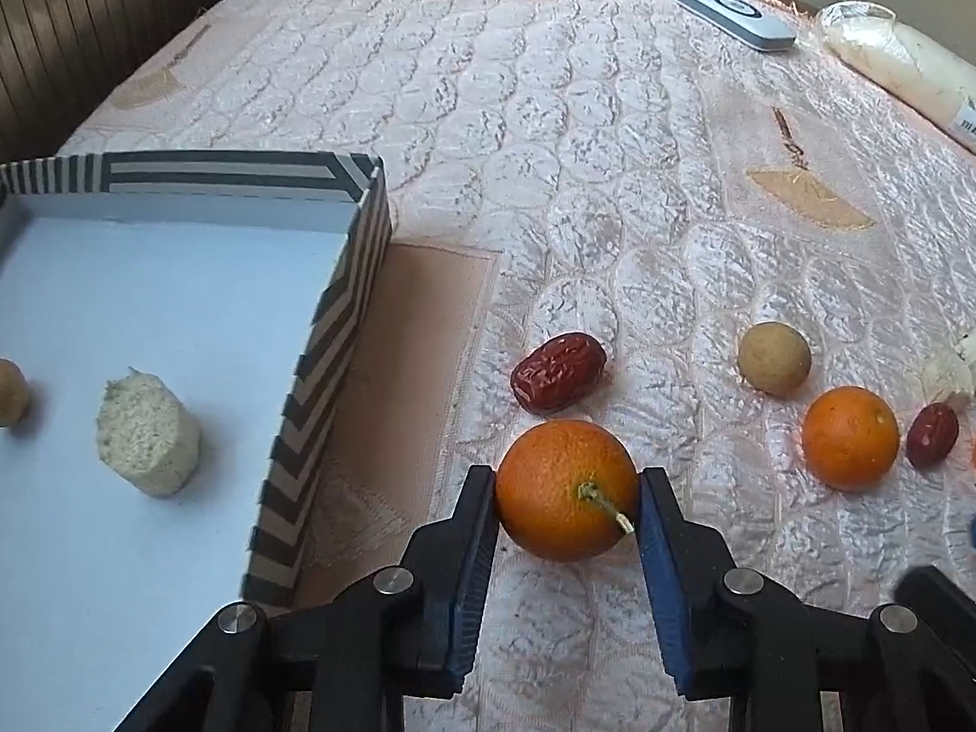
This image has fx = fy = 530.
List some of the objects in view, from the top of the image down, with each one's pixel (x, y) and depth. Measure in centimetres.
red date: [566, 368], 14.8 cm
white garlic: [945, 377], 17.5 cm
red date: [933, 432], 15.8 cm
white cylindrical food piece: [145, 433], 10.8 cm

